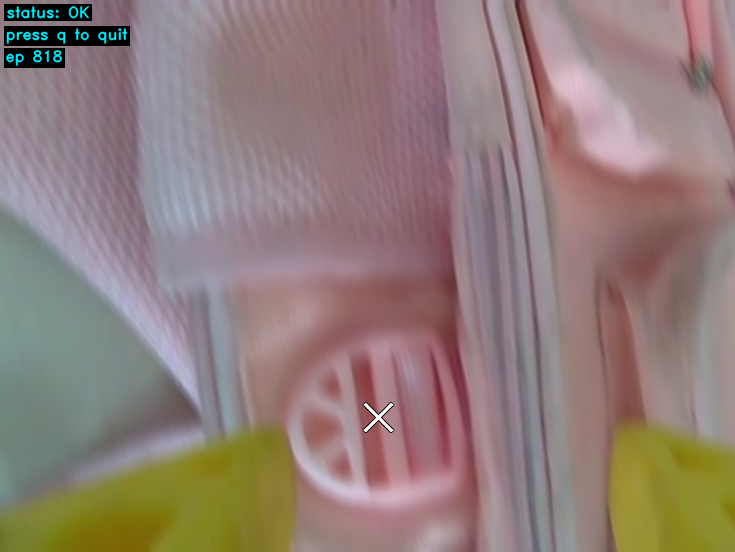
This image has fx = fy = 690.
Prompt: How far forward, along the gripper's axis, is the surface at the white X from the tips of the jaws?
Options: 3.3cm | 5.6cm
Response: 3.3cm

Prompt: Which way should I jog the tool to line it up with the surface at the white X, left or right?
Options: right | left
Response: left

